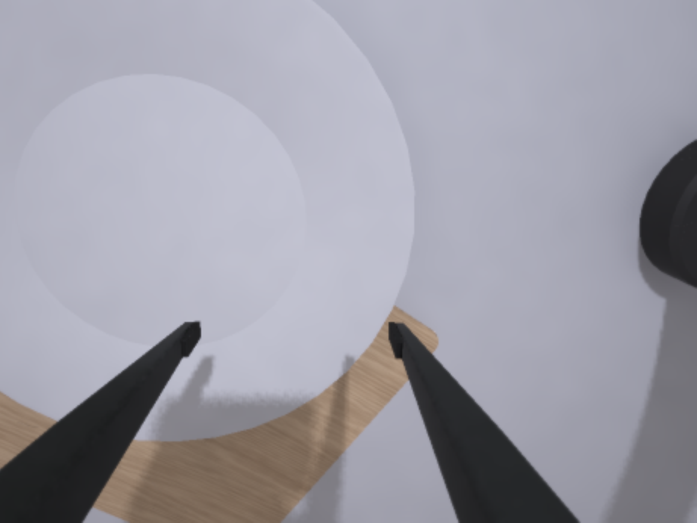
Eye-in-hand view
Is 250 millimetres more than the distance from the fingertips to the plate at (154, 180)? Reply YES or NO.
YES

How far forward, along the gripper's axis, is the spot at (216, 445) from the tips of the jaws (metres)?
0.091 metres forward.

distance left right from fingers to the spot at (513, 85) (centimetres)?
Something like 10.5 centimetres right.

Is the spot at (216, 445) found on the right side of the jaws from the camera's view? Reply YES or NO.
NO

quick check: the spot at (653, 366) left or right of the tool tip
Right, no doubt.

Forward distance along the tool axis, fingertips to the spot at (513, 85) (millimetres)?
Around 84 millimetres to go.

